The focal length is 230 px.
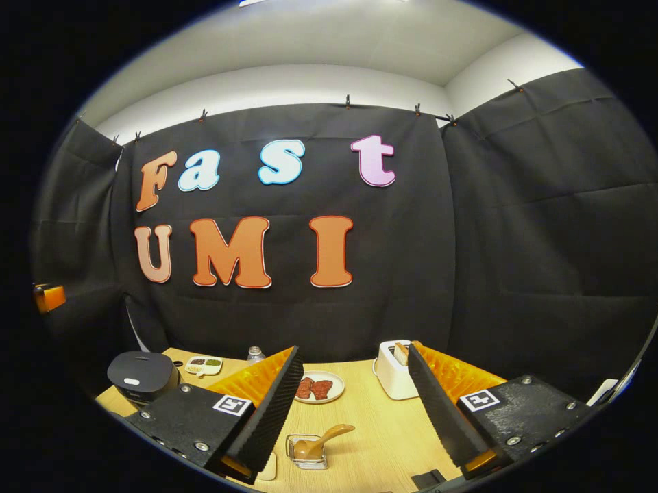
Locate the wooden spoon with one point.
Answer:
[321, 441]

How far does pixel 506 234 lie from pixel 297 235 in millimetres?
820

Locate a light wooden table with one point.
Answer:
[383, 424]

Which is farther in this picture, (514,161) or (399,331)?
(399,331)

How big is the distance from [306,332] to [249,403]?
86.2 cm

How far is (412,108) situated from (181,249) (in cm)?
143.0

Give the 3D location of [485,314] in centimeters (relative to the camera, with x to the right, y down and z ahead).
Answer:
(61.7, 31.1, 67.6)

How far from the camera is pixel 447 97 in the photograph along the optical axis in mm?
959

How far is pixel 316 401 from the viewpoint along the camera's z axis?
0.50 m

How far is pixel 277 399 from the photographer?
0.271 ft

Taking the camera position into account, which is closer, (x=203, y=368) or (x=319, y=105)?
(x=203, y=368)

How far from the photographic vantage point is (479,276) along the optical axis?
74.1cm

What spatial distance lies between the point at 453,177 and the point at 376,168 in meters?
0.40

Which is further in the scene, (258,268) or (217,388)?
(258,268)

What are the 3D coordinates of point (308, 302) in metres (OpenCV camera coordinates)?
(-0.084, 0.254, 0.860)

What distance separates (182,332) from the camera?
32.82 inches

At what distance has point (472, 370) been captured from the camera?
3.17 inches

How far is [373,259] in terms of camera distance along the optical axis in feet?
2.85

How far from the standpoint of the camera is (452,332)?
0.83 metres
